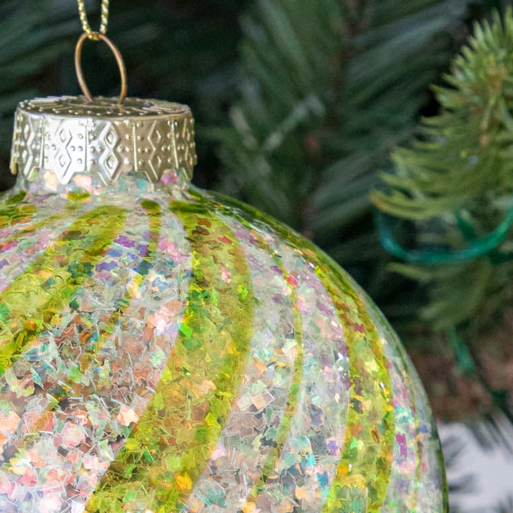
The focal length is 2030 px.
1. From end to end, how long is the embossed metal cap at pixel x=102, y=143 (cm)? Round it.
Approximately 2 centimetres
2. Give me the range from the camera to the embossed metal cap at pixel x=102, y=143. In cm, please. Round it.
Approximately 23 centimetres
